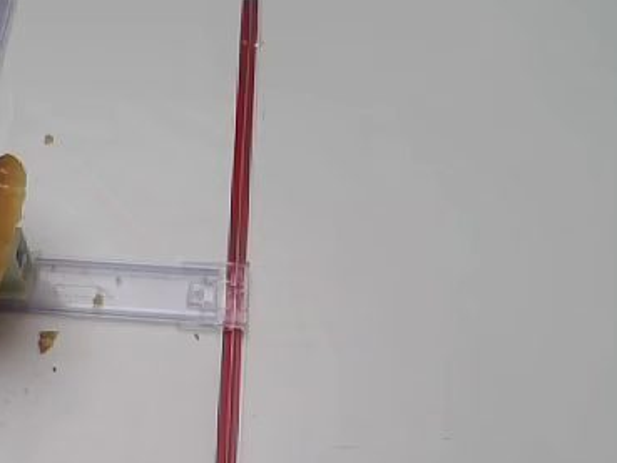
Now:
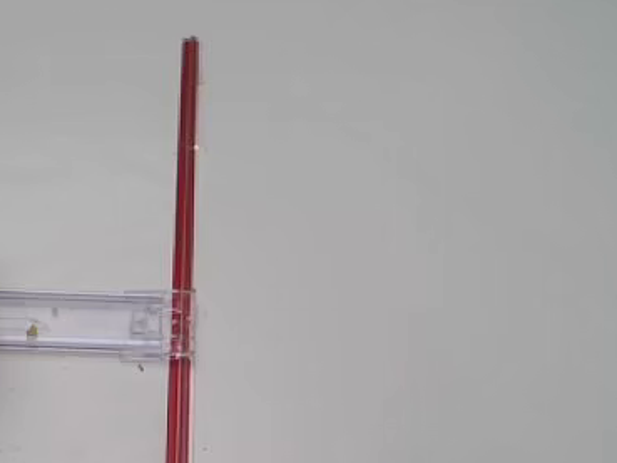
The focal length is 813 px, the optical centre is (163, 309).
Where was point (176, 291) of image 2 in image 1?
[231, 264]
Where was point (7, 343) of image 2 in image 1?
[75, 310]
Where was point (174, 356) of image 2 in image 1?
[228, 327]
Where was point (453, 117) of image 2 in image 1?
[512, 85]
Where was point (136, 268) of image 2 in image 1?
[194, 235]
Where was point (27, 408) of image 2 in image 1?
[93, 371]
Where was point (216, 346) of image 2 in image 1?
[267, 317]
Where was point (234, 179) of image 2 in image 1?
[290, 148]
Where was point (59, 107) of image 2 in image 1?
[122, 70]
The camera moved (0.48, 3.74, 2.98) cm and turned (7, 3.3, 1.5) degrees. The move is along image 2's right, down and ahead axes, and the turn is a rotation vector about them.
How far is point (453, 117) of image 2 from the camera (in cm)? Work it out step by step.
Match in image 1: (512, 85)
Lens distortion: small
Without the rotation = (512, 85) rotated by (-7, -3.3, -1.5) degrees = (445, 185)
Parallax in y = 185 - 117 = 68 px
Pixels from centre = 185 - 309 = -124 px
Depth = (focal length · move down - pixels from centre · move ahead) / parallax = (813 · 3.74 - (-124) · 2.98) / 68 = (3040.62 - (-369.52)) / 68 = 3410.14 / 68 = 50.1 cm
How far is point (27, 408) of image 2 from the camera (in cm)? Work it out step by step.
Match in image 1: (93, 371)
Lens distortion: small
Without the rotation = (93, 371) rotated by (-7, -3.3, -1.5) degrees = (47, 476)
Parallax in y = 476 - 408 = 68 px
Pixels from centre = 476 - 309 = 167 px
Depth = (focal length · move down - pixels from centre · move ahead) / parallax = (813 · 3.74 - 167 · 2.98) / 68 = (3040.62 - 497.66) / 68 = 2542.96 / 68 = 37.4 cm
